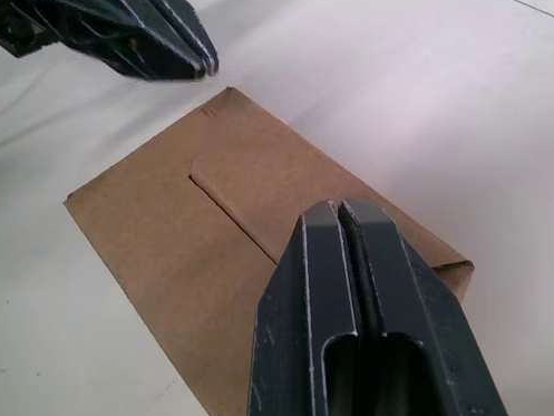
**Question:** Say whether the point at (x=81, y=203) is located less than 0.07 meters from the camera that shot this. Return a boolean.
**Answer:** False

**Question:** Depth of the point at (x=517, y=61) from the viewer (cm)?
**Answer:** 22.9 centimeters

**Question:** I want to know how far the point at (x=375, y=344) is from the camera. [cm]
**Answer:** 6.1 centimeters

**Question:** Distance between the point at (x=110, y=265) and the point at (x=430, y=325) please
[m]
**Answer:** 0.090 meters

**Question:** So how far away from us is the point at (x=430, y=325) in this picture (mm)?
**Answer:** 61 millimeters

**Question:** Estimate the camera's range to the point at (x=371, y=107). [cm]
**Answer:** 22.3 centimeters

